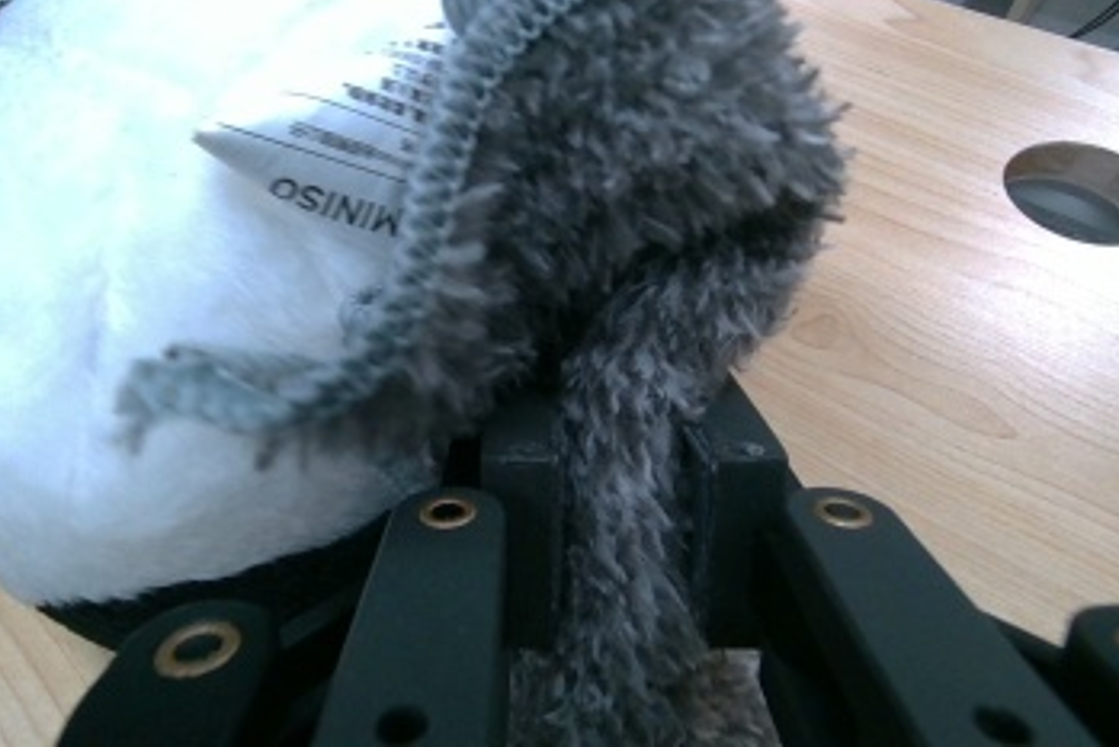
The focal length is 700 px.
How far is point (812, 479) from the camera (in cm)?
18.5
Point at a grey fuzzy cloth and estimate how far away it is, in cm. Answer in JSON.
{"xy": [626, 181], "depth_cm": 7.8}
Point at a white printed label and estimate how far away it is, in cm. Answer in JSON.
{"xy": [319, 136], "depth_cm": 7.7}
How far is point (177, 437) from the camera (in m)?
0.078
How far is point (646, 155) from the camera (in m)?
0.076
